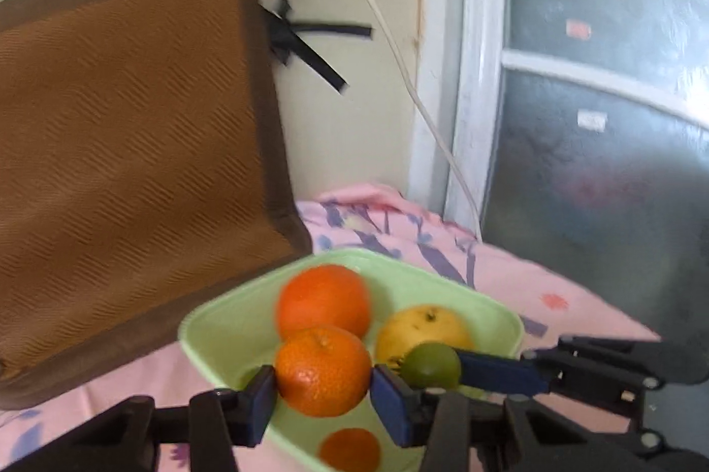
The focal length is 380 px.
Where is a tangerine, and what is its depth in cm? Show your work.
Position in the image: (321, 366)
Edges: (318, 327), (329, 416)
Apparent span = sqrt((329 - 318)^2 + (416 - 327)^2) = 90 px
True span: about 3.6 cm
Distance from the camera = focal length * true span / apparent span = 380 * 3.6 / 90 = 15.2 cm
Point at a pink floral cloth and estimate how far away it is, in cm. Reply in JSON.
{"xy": [555, 301], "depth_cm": 33.6}
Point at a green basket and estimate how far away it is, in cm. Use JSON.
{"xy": [228, 336], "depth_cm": 25.2}
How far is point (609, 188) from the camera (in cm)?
36.8
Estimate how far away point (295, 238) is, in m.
0.414
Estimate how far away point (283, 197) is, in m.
0.413
